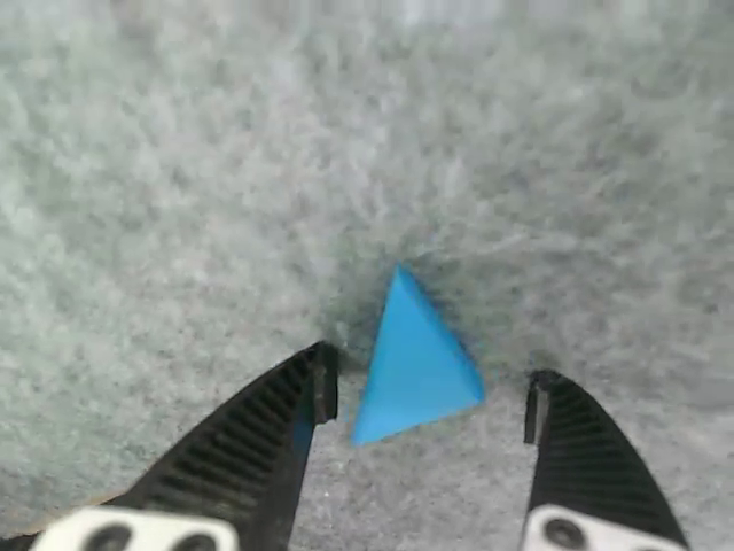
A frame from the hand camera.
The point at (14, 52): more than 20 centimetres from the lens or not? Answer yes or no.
no
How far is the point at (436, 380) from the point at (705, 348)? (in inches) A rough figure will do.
about 2 inches
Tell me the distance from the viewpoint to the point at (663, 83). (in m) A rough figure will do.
about 0.08 metres
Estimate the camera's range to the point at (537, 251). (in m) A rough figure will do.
about 0.10 metres
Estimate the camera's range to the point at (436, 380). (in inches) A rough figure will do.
about 4 inches
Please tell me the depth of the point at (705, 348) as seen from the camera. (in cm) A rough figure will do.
about 11 centimetres
